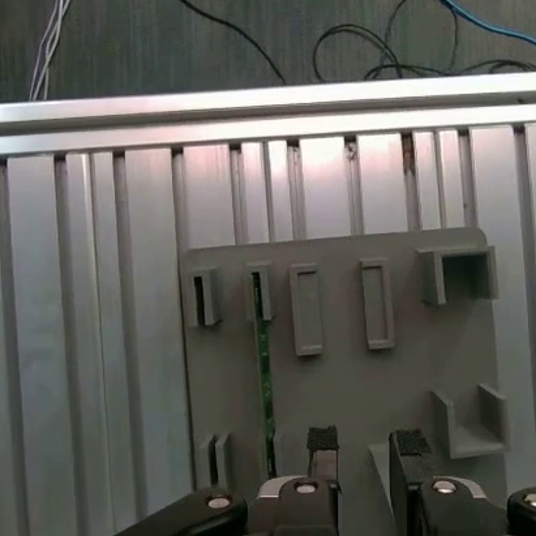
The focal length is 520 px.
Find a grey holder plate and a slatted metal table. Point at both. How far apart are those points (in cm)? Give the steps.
Grey holder plate: pixel (347, 311), depth ≈ 34.6 cm
Slatted metal table: pixel (48, 325), depth ≈ 34.5 cm
Offset in the image plane ≈ 20.1 cm
Depth offset = 34.6 - 34.5 = 0.1 cm
Straight-line distance = √(offset in the image plane² + depth offset²) = √(20.1² + 0.1²) = 20.1 cm
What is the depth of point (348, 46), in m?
1.203
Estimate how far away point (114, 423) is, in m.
0.345
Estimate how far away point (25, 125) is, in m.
0.350
